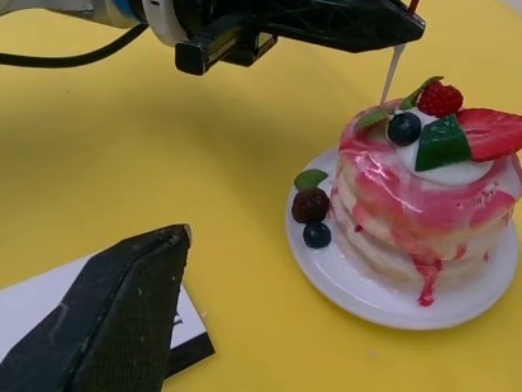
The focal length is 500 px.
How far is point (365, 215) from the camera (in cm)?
21.7
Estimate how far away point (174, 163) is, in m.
0.29
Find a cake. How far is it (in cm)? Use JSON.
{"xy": [427, 189], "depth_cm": 20.4}
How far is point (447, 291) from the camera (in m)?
0.24
